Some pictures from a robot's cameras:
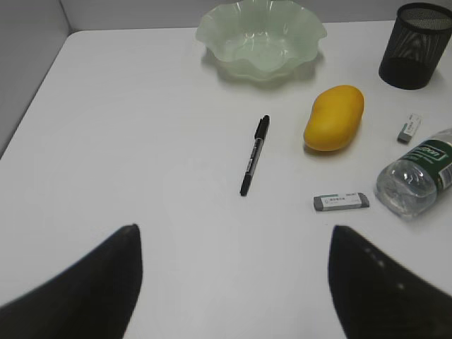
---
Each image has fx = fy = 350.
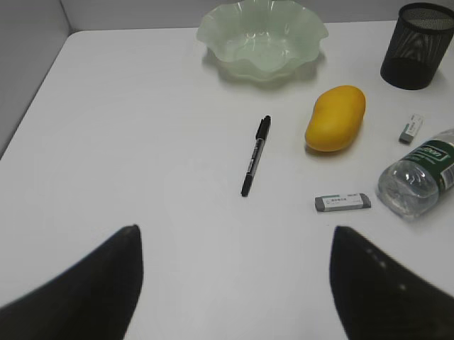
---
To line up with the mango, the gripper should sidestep right.
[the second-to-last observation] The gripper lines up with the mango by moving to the right.
